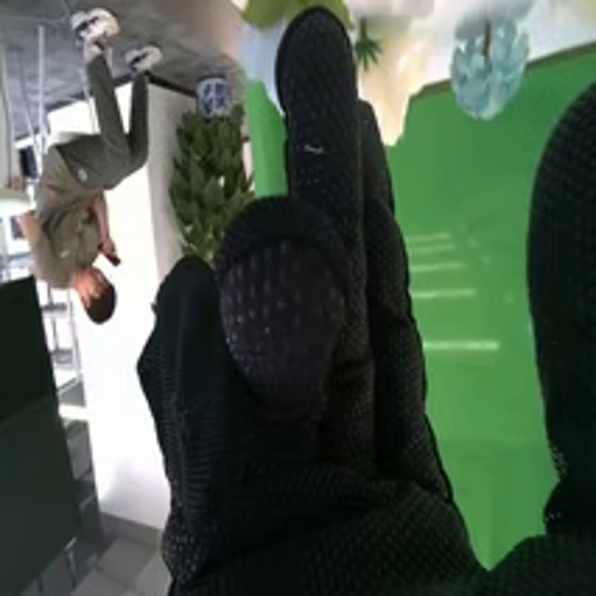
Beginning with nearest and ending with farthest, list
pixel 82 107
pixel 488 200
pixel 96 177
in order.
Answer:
pixel 488 200
pixel 96 177
pixel 82 107

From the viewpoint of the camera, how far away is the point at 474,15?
188mm

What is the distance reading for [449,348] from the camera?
44.00 inches

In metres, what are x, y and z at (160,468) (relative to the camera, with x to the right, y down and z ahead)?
(-1.263, 0.886, 2.917)

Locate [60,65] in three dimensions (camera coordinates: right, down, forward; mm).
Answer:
(-1780, -979, 2375)

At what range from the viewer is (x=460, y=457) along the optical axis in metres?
1.11

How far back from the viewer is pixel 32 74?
7.656 feet

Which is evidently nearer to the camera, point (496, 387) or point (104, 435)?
point (496, 387)

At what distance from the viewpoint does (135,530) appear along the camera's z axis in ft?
10.18

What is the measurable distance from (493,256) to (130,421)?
3027mm

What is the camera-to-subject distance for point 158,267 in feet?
9.09

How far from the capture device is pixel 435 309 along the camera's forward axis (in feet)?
3.71

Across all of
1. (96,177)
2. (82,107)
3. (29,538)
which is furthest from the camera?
(82,107)

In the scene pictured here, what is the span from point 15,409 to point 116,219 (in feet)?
8.08

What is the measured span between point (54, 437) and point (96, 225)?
6.269 ft

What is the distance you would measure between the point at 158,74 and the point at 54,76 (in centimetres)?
76.2

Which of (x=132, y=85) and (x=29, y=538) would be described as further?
(x=132, y=85)

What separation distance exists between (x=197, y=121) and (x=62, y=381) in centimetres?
223.2

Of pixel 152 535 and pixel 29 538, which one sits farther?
pixel 152 535

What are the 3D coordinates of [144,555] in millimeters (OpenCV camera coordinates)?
(-1420, 1338, 2913)

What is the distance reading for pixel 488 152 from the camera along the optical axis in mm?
1021

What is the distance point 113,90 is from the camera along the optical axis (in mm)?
2028

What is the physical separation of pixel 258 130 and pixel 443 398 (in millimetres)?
950
